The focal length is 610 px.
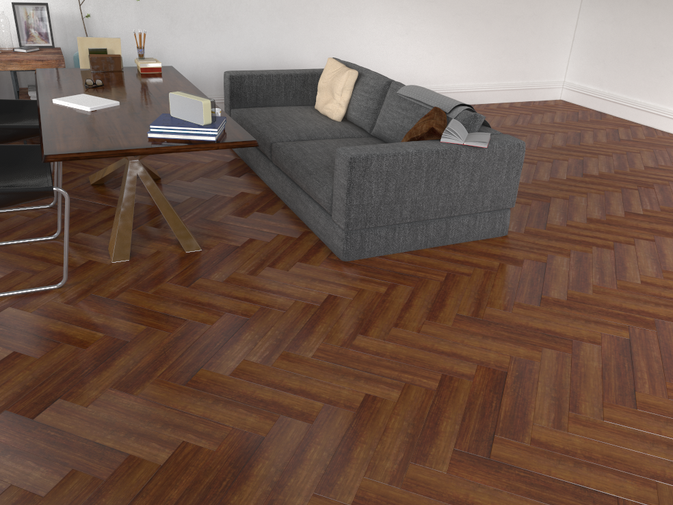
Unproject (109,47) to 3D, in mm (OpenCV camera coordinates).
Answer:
(-1705, -1540, 4603)

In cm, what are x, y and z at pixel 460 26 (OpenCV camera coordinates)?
(148, -269, 729)

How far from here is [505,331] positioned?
9.87 ft

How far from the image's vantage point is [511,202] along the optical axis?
13.1 feet

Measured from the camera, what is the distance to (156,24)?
591 cm

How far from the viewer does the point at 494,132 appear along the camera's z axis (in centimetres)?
396

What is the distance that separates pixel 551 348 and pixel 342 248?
1303 millimetres

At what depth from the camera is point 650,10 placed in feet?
23.0

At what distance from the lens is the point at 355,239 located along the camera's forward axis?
11.7 ft

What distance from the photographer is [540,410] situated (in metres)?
2.48

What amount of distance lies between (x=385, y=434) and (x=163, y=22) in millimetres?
5010

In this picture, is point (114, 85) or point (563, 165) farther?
point (563, 165)

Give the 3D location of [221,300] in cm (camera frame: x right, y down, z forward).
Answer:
(-60, 25, 314)

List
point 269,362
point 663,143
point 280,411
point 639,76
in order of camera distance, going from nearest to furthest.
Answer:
point 280,411, point 269,362, point 663,143, point 639,76

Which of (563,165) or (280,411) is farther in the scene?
(563,165)

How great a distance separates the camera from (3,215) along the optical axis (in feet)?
13.0

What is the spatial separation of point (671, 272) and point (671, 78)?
13.7 feet

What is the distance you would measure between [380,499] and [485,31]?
22.0ft

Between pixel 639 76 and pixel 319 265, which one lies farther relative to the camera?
pixel 639 76

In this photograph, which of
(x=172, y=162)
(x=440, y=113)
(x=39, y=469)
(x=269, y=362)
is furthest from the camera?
(x=172, y=162)

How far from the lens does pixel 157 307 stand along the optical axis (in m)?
3.05

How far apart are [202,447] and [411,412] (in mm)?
825

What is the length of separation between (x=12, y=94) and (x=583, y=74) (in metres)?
6.71
